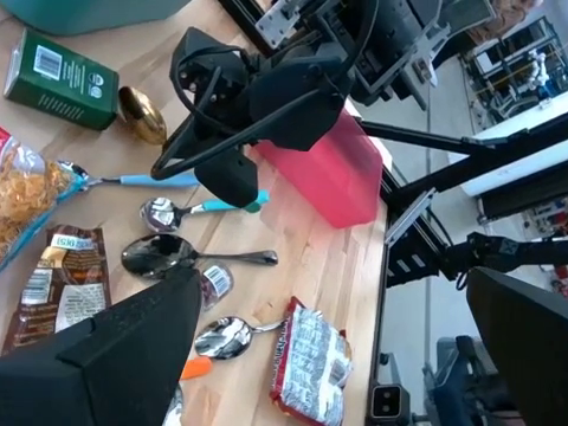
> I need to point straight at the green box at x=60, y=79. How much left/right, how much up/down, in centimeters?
left 22 centimetres, up 5 centimetres
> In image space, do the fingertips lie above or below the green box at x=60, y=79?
below
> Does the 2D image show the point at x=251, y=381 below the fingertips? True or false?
true
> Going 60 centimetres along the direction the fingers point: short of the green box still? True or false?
false
